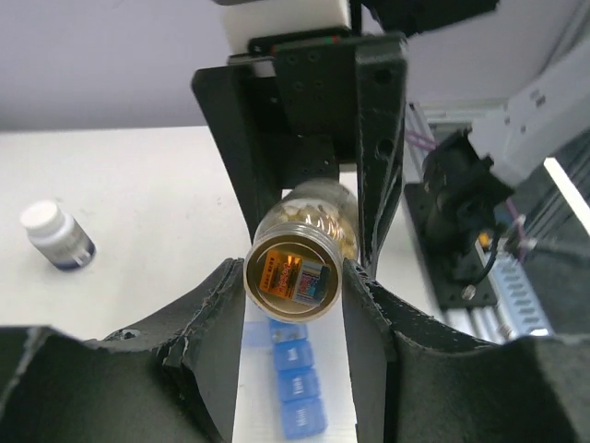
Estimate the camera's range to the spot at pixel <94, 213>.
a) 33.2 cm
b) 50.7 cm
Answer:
b) 50.7 cm
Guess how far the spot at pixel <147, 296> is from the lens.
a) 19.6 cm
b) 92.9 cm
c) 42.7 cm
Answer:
c) 42.7 cm
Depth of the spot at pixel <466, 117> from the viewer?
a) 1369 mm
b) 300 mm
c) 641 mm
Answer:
c) 641 mm
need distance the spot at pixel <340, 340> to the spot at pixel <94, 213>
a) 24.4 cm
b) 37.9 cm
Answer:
b) 37.9 cm
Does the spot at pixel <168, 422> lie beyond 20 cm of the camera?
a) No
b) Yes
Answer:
a) No
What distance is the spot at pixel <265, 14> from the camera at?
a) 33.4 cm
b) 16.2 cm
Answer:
b) 16.2 cm
